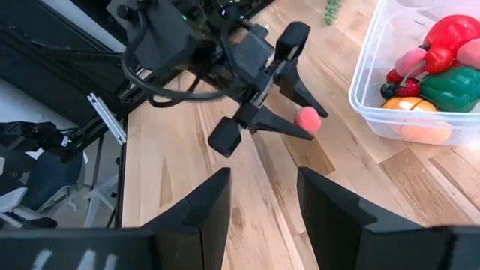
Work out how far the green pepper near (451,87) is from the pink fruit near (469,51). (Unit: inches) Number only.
1.5
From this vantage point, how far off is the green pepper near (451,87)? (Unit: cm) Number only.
24.6
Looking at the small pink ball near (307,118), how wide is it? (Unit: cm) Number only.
3.1
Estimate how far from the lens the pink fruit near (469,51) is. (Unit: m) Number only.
0.241
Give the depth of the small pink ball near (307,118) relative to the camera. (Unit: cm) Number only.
28.1
